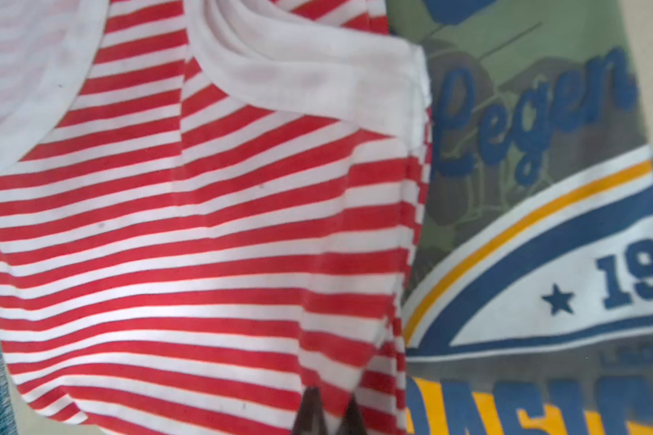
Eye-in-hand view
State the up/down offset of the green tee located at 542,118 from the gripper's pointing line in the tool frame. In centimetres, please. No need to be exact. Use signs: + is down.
-6
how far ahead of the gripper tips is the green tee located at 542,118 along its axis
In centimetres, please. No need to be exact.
3
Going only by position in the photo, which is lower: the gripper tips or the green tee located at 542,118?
the gripper tips
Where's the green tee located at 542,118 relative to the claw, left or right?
right
